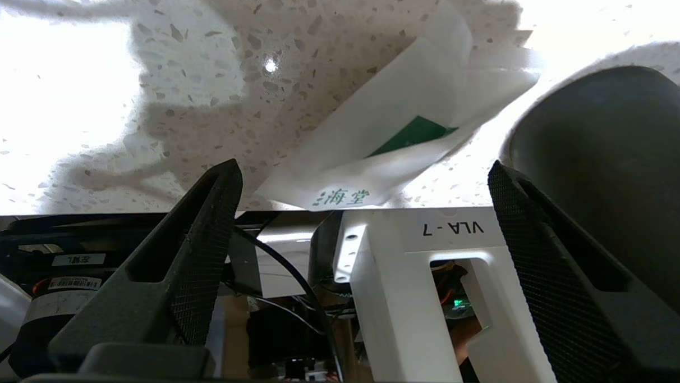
Question: What depth would a depth sensor at the camera report for the spot at x=661, y=142?
Options: 10.9 centimetres | 6.2 centimetres
Answer: 10.9 centimetres

Question: How far is the cup at x=611, y=156 from me, looking through this camera?
Options: 7.8 centimetres | 11.5 centimetres | 16.9 centimetres
Answer: 11.5 centimetres

Question: How far does the camera sit from the packet at x=404, y=128?
Options: 11.0 centimetres | 6.1 centimetres
Answer: 11.0 centimetres

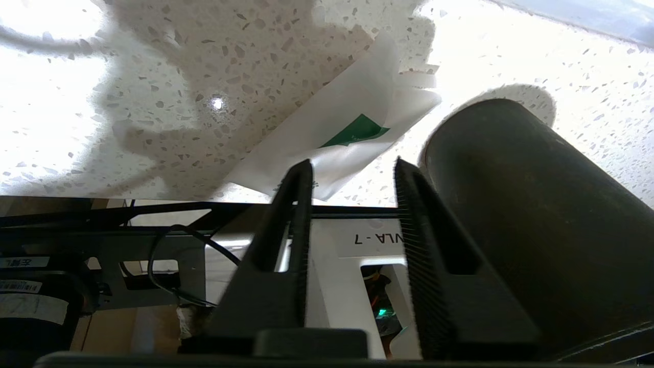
Question: What depth would a depth sensor at the camera report for the spot at x=535, y=27?
Options: 48.6 centimetres | 26.8 centimetres | 14.7 centimetres | 88.1 centimetres
Answer: 14.7 centimetres

Question: How far is the dark cup at x=536, y=220 from me, looking through this camera?
Options: 12.2 centimetres | 6.7 centimetres | 22.1 centimetres
Answer: 12.2 centimetres

Question: How far does the camera sit from the spot at x=203, y=48?
Options: 6.3 centimetres | 12.6 centimetres | 25.2 centimetres | 3.1 centimetres
Answer: 12.6 centimetres

